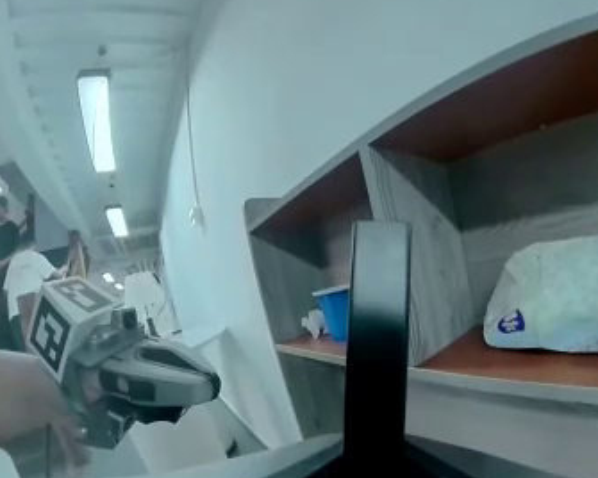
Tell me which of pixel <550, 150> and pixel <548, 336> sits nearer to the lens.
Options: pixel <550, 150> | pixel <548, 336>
pixel <548, 336>
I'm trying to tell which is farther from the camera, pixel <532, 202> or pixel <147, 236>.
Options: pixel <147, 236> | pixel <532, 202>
pixel <147, 236>
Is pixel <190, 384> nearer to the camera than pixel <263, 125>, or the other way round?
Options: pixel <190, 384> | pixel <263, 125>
pixel <190, 384>
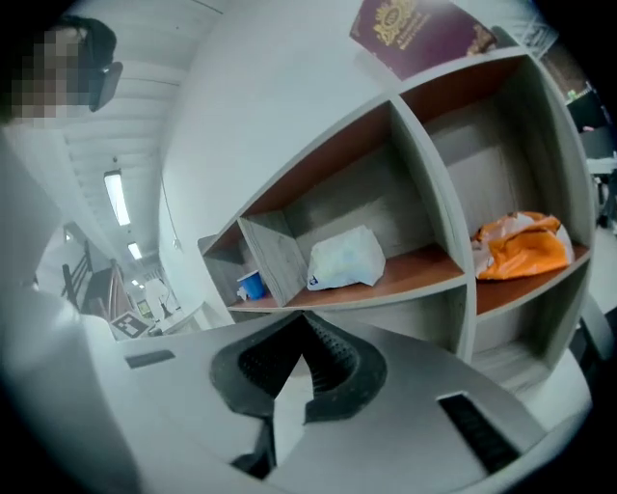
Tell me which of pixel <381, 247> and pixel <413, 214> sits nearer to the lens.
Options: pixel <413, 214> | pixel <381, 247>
pixel <413, 214>
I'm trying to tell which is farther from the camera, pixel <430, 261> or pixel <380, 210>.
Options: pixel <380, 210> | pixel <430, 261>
pixel <380, 210>
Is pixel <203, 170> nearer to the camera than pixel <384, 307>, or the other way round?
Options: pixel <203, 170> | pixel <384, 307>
pixel <384, 307>
